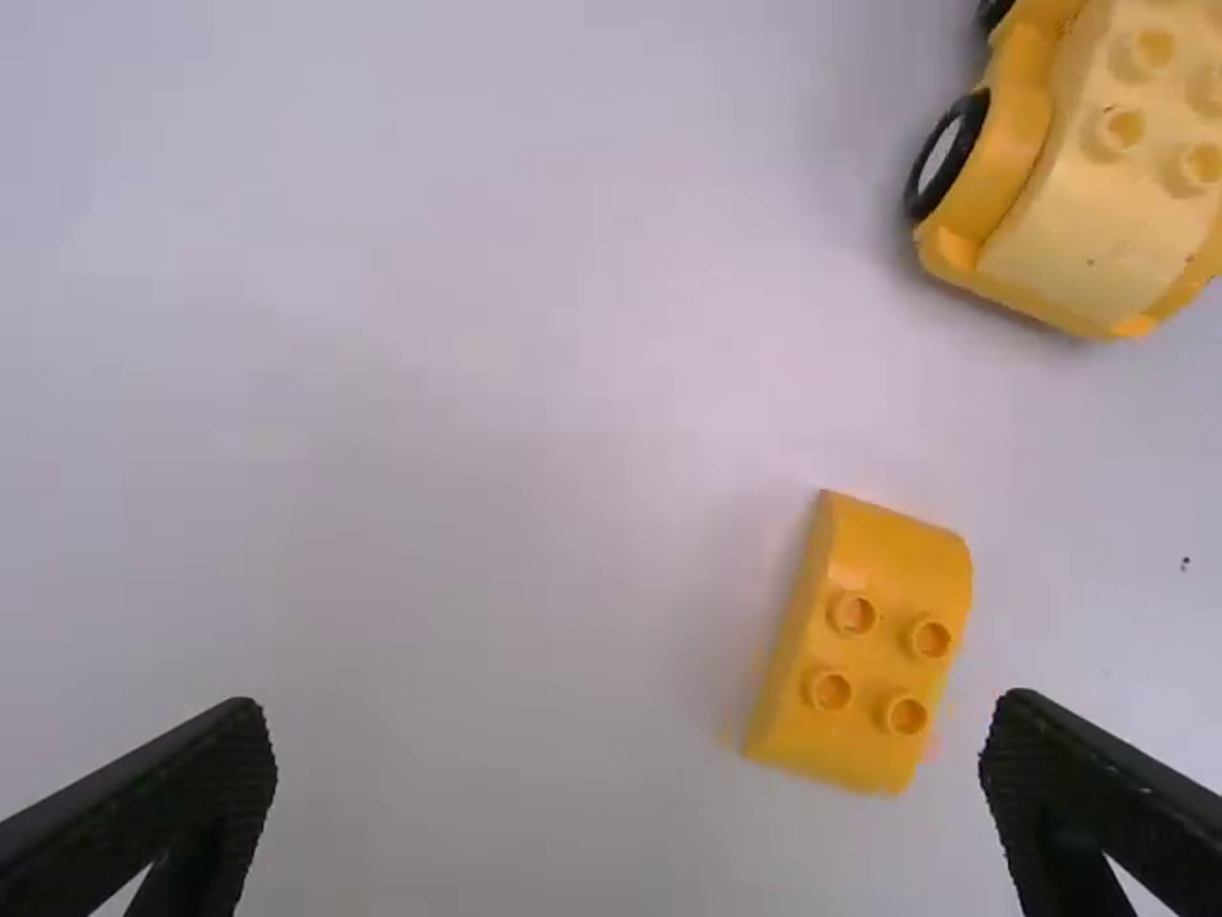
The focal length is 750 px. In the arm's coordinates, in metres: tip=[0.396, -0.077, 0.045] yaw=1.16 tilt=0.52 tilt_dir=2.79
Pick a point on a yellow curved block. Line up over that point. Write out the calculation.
Yellow curved block: at (871, 629)
Spot straight below the gripper: (641, 638)
Error right in the image ≈ 0.046 m
Error up in the image ≈ 0.005 m
Image right, in the arm's axes = (cos(yaw), sin(yaw)) = (cos(1.16), sin(1.16)) = (0.399, 0.917)
Image up, in the arm's axes = (-sin(yaw), cos(yaw)) = (-0.917, 0.399)
Move = error right · image right + error up · image up = 0.046 · (0.399, 0.917) + 0.005 · (-0.917, 0.399) = (0.014, 0.044) m
Target = tip + move = (0.396, -0.077) + (0.014, 0.044) = (0.410, -0.033) m
Distance to move = √(0.014² + 0.044²) = 0.046 m
Lined up before the move (within 0.02 m)? 0.046 ≥ 0.02, so no
